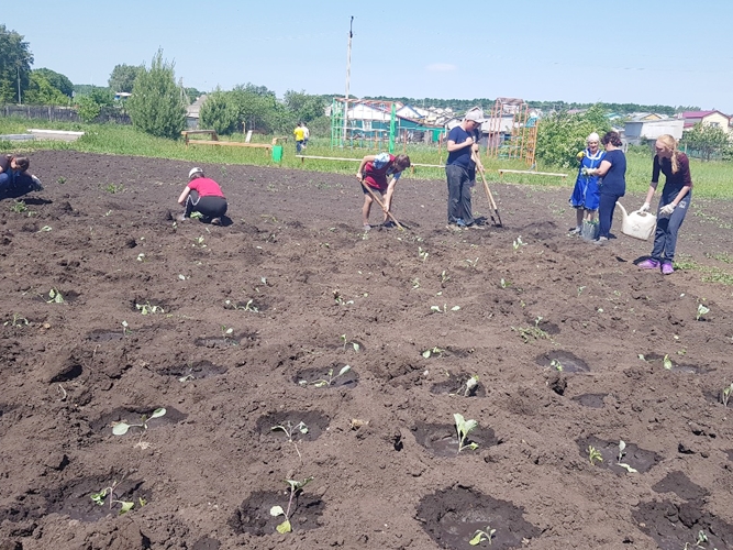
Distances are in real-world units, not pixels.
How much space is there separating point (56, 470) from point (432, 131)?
64.3 meters

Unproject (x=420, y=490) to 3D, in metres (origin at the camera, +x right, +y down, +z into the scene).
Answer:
(0.29, 1.15, 3.63)

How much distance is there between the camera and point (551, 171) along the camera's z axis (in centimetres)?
2753

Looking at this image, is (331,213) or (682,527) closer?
(682,527)

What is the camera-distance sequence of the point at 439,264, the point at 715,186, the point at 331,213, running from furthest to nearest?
the point at 715,186 > the point at 331,213 > the point at 439,264

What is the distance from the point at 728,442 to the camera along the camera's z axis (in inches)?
168

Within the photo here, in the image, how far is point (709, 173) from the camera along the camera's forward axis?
1300 inches

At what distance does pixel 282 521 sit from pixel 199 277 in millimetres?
4391

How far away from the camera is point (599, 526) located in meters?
3.34

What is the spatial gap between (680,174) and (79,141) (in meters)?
22.3

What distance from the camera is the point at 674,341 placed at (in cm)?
618

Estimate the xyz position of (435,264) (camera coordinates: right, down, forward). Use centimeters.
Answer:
(85, -13, 833)

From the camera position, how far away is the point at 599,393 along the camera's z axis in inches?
196

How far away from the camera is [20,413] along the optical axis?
4.25 m

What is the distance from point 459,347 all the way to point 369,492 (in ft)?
7.55

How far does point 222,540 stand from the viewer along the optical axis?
3.17m

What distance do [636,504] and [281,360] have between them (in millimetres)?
2719

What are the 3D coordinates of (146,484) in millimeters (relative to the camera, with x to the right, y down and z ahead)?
(-1156, 1103, 3643)

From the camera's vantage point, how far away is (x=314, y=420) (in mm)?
4436

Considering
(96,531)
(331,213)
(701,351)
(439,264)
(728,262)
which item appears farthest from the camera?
(331,213)

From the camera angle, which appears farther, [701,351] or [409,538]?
[701,351]

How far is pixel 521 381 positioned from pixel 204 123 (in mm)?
38812
